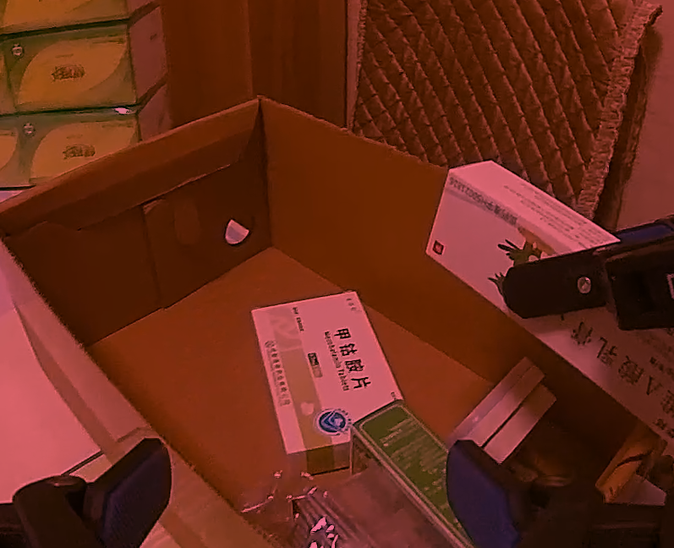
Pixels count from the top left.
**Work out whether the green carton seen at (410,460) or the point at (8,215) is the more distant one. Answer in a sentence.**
Between the green carton seen at (410,460) and the point at (8,215), the more distant from the lens is the point at (8,215).

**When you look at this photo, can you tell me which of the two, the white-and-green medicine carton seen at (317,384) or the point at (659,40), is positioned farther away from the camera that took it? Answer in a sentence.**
Ranking the white-and-green medicine carton seen at (317,384) and the point at (659,40) by depth, the farther comes out as the point at (659,40).

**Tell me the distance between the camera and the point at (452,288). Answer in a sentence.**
Seen from the camera, the point at (452,288) lies at a depth of 38.1 centimeters.

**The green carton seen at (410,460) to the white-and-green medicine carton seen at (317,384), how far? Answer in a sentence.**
The vector from the green carton seen at (410,460) to the white-and-green medicine carton seen at (317,384) has a length of 9.4 centimeters.

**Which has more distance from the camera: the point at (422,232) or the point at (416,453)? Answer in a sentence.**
Of the point at (416,453) and the point at (422,232), the camera is farther from the point at (422,232).

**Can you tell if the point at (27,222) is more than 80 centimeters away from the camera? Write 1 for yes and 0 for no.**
0

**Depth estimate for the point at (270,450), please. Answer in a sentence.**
The point at (270,450) lies at roughly 35.6 centimeters from the camera.

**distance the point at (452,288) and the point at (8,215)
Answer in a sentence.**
The distance from the point at (452,288) to the point at (8,215) is 26.9 centimeters.

